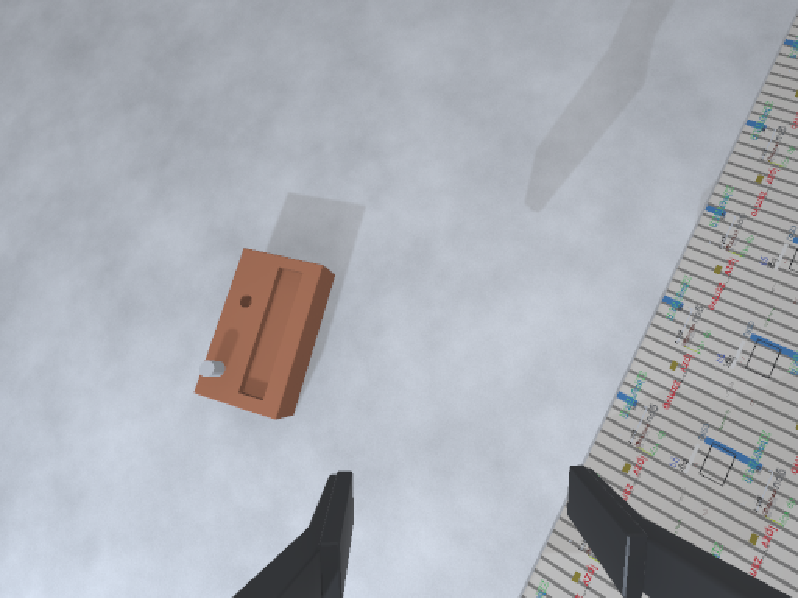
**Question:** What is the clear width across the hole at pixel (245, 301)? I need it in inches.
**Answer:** 0.3

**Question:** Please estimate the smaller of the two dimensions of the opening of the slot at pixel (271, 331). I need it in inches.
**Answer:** 0.6

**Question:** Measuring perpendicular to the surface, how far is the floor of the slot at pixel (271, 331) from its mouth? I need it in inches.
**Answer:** 0.2

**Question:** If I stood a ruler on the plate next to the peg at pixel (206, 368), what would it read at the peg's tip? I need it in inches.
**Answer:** 0.4

